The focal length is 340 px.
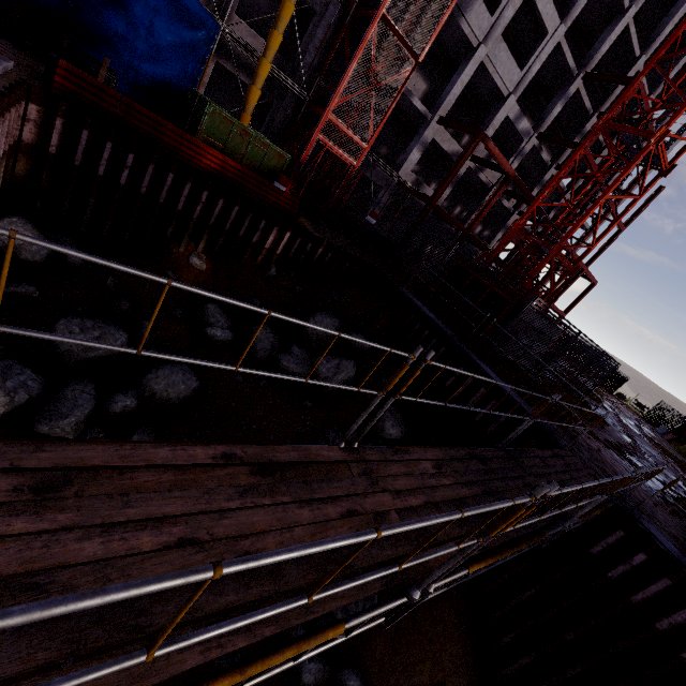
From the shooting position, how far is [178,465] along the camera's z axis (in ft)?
8.09

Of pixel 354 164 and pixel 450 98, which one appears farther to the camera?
pixel 450 98

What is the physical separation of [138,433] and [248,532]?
7.28 metres

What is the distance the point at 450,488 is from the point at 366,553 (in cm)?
190

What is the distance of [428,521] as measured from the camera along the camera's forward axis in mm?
1481

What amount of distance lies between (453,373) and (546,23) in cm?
2226

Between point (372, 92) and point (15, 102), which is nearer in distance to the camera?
point (15, 102)

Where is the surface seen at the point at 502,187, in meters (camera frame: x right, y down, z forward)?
(9.61, -9.41, 20.70)

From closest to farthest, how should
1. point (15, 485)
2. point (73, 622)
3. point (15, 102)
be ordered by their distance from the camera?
point (73, 622) < point (15, 485) < point (15, 102)

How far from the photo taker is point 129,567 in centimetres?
183

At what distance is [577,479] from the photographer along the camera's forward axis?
7.42 meters

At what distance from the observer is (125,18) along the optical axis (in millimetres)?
11562

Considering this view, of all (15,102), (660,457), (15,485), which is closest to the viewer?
(15,485)

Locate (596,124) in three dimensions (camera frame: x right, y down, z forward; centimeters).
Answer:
(1058, -911, 1432)

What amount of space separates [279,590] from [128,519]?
1017 millimetres

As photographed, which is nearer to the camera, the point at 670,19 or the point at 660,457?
the point at 660,457

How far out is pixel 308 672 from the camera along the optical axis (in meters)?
6.88

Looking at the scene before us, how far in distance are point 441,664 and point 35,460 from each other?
1082 centimetres

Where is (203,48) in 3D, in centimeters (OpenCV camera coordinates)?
(-524, -1102, 1284)

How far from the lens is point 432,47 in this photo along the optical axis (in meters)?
21.5

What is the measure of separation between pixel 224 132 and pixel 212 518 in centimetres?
1380

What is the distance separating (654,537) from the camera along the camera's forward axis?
7512 mm

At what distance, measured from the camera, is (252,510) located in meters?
2.48
